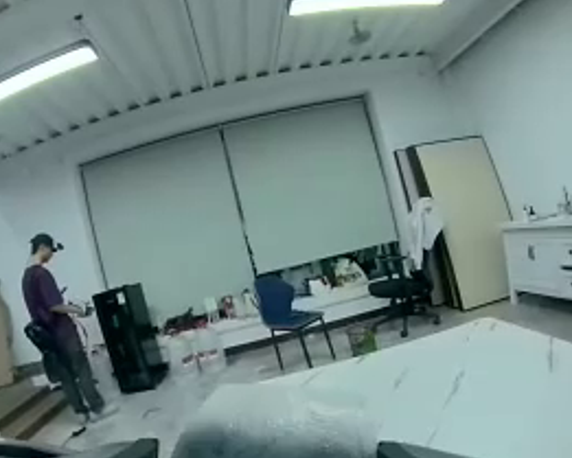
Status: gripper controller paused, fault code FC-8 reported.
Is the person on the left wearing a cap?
Yes, a cap is worn.
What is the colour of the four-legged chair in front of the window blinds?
Dark blue
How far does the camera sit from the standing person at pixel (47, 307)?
Approximately 2.37m
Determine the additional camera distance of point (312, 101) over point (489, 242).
Approximately 0.62m
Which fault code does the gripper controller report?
The gripper controller reports fault code FC-8.
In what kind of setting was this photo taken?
The photo was taken indoors, in a room with white walls and a ribbed ceiling.
